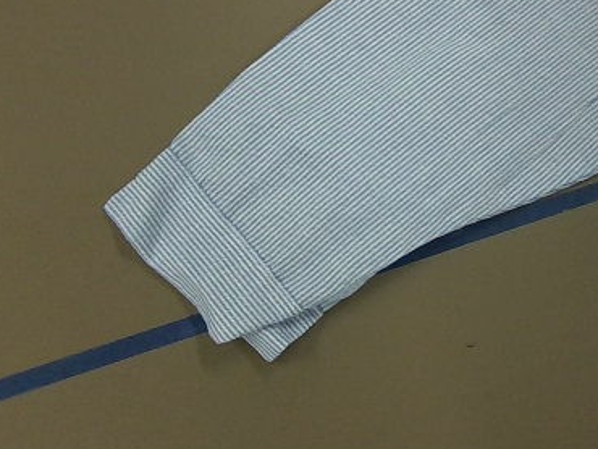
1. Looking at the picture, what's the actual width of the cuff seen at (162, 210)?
1.6 in wide.
